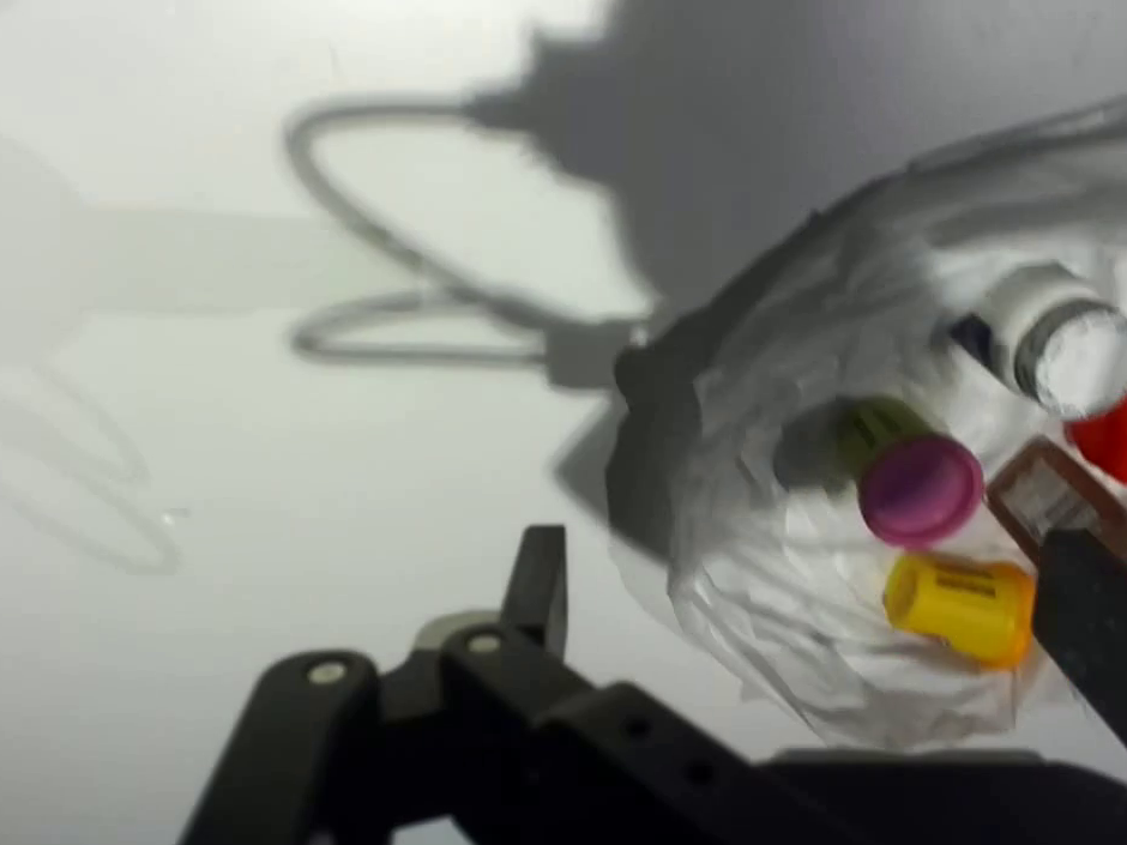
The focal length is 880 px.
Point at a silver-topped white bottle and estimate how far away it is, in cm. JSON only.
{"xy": [1068, 348], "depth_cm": 30.1}
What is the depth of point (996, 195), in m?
0.335
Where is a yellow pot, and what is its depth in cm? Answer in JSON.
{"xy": [960, 604], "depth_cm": 40.8}
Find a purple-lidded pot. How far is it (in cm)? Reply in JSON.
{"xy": [920, 488], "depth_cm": 35.7}
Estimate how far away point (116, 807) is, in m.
0.487
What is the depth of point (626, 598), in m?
0.442
